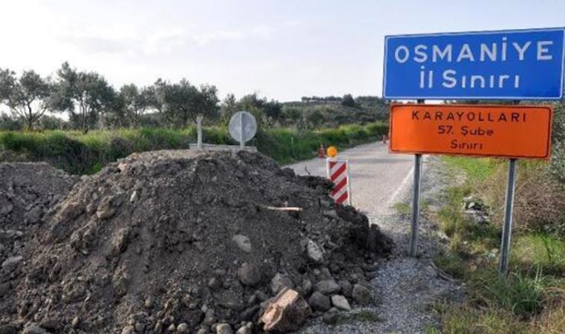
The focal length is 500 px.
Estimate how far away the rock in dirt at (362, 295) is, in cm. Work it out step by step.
Endpoints: (360, 284), (360, 305)
Real size ≈ 19.1 cm
Size in the image = 305 - 284 = 21 px
Distance from the camera = focal length · real size / size in the image = 500 · 19.1 / 21 = 454.8 cm
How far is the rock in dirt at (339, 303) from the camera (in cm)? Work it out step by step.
Endpoints: (331, 300), (350, 304)
Real size ≈ 17.2 cm
Size in the image = √((350 - 331)² + (304 - 300)²) = 19 px
Distance from the camera = focal length · real size / size in the image = 500 · 17.2 / 19 = 452.6 cm
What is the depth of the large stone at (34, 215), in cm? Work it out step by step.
Endpoints: (24, 213), (42, 213)
Real size ≈ 21.4 cm
Size in the image = 42 - 24 = 18 px
Distance from the camera = focal length · real size / size in the image = 500 · 21.4 / 18 = 594.4 cm
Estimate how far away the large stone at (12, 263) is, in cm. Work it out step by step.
Endpoints: (1, 266), (23, 257)
Real size ≈ 24.8 cm
Size in the image = √((23 - 1)² + (266 - 257)²) = 24 px
Distance from the camera = focal length · real size / size in the image = 500 · 24.8 / 24 = 516.7 cm
